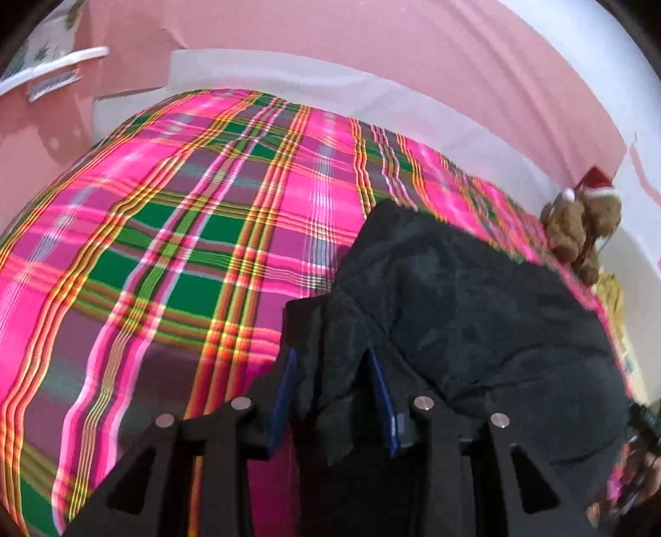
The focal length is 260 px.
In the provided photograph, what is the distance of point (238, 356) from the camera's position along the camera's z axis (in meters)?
0.151

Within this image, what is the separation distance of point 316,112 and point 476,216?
1.507 ft

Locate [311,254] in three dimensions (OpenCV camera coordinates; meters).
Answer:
(-0.018, -0.013, 0.244)

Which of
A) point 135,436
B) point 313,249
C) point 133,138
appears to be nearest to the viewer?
point 135,436

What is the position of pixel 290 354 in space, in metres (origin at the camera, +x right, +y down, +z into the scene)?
(-0.017, 0.036, 0.103)

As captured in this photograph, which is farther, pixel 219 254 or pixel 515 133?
pixel 515 133

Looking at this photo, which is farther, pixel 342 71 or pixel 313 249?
pixel 342 71

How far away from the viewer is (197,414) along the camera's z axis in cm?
11.5

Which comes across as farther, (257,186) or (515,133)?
(515,133)

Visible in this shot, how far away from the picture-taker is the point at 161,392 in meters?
0.115

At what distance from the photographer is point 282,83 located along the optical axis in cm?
58.3

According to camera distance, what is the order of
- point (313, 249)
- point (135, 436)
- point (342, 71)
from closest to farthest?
point (135, 436), point (313, 249), point (342, 71)

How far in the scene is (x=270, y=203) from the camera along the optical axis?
0.919 ft

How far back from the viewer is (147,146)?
0.923 feet

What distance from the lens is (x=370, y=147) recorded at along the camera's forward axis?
0.513 m

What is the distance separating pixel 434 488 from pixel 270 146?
435mm

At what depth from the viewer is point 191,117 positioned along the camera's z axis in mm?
375

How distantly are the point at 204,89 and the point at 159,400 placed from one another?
2.661 feet

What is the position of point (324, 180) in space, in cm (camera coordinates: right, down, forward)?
(-0.9, -12.8, 36.2)

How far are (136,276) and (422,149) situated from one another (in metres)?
0.739

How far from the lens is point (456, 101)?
1.912 feet

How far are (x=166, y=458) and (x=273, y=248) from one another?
201mm

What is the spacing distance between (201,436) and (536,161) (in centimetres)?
107.3
